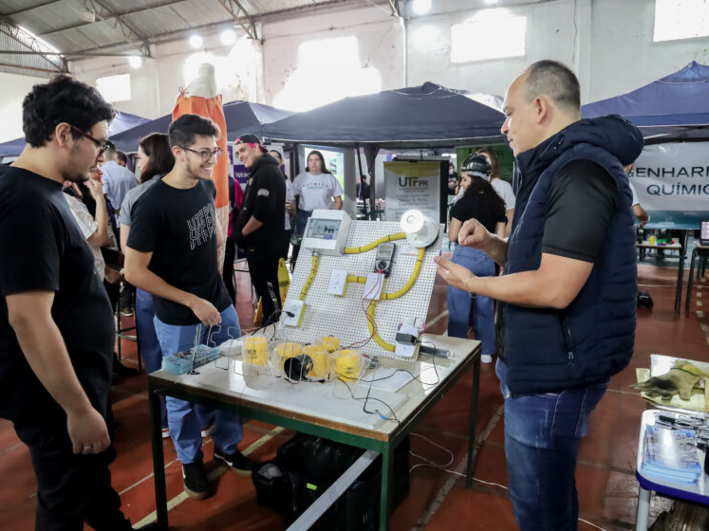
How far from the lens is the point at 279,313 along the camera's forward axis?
7.00 feet

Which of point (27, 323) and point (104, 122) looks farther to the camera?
point (104, 122)

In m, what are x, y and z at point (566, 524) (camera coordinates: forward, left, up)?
(1.40, -0.59, -0.73)

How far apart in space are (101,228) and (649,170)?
6.40 metres

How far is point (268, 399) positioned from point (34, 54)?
62.2 feet

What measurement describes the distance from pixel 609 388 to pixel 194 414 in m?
2.78

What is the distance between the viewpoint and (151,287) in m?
1.92

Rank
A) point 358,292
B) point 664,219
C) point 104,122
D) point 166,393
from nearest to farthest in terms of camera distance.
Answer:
1. point 104,122
2. point 166,393
3. point 358,292
4. point 664,219

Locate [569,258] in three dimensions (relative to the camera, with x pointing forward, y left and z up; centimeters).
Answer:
(115, -49, 2)

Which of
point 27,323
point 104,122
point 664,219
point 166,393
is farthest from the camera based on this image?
point 664,219

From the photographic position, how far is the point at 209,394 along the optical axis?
1.56 meters

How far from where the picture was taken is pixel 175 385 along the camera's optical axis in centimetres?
162

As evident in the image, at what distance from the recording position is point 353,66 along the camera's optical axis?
37.5 feet

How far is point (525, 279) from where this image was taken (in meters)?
1.22

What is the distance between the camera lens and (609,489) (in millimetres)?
2314

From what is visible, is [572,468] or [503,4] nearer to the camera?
[572,468]

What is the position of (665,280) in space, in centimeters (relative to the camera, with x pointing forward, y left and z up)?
(673, -415, -20)

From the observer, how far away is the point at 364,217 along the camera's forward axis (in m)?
8.07

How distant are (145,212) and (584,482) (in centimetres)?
232

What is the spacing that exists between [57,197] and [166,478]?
65.2 inches

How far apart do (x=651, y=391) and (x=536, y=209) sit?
33.2 inches

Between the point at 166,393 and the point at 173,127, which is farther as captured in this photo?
the point at 173,127

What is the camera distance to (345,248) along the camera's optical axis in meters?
2.08
